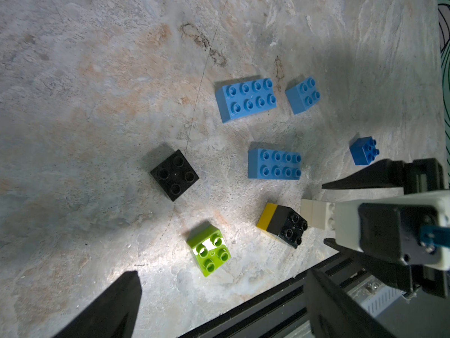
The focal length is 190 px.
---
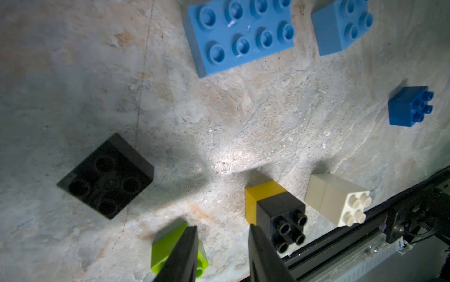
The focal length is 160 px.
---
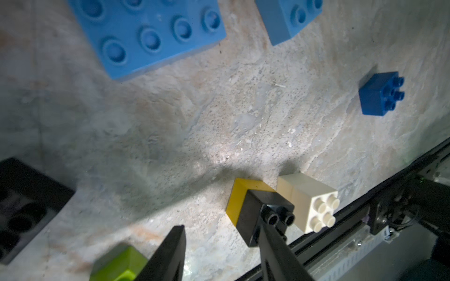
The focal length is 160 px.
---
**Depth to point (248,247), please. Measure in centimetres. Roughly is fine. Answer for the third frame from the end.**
Depth: 22 centimeters.

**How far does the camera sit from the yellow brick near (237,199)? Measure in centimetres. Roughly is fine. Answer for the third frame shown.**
It's roughly 13 centimeters from the lens.

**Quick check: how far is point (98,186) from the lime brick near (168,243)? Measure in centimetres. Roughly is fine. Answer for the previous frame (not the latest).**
About 6 centimeters.

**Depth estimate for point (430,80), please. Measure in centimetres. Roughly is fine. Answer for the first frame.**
It's roughly 46 centimeters from the lens.

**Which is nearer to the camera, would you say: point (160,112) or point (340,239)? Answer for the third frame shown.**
Point (160,112) sits closer.

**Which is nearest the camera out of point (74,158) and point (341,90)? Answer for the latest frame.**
point (74,158)

